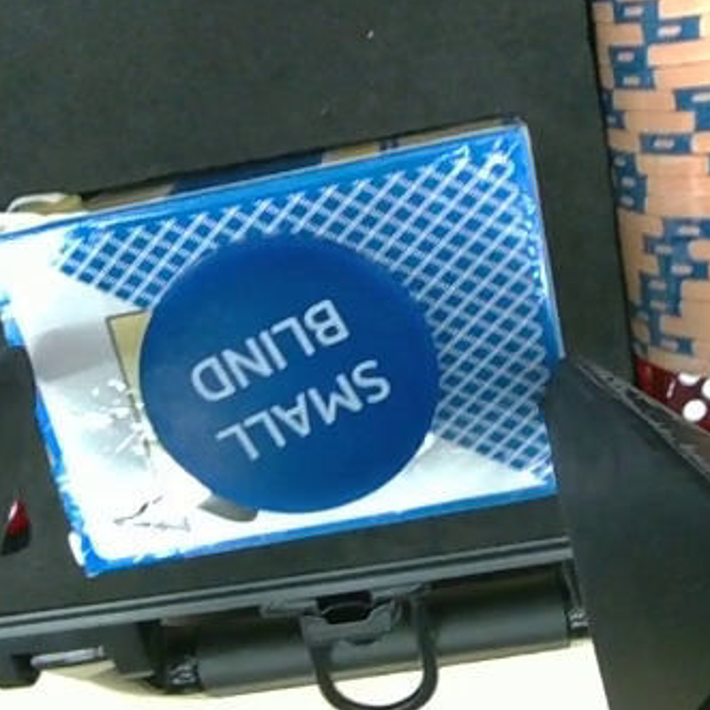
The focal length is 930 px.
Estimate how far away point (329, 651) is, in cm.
21.5
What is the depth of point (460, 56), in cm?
14.7
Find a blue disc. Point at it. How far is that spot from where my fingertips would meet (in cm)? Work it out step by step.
Where the fingertips would meet: at (286, 372), depth ≈ 14.8 cm
Blue disc: at (286, 352), depth ≈ 14.8 cm
Ahead = object depth - fingertip depth = 14.8 - 14.8 = 0.0 cm
Right of the fingertips ≈ 0.0 cm
Down from the fingertips ≈ -0.3 cm
Total distance = sqrt(ahead^2 + right^2 + down^2) = sqrt(0.0^2 + 0.0^2 + (-0.3)^2) = 0.3 cm
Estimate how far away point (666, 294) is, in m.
0.148
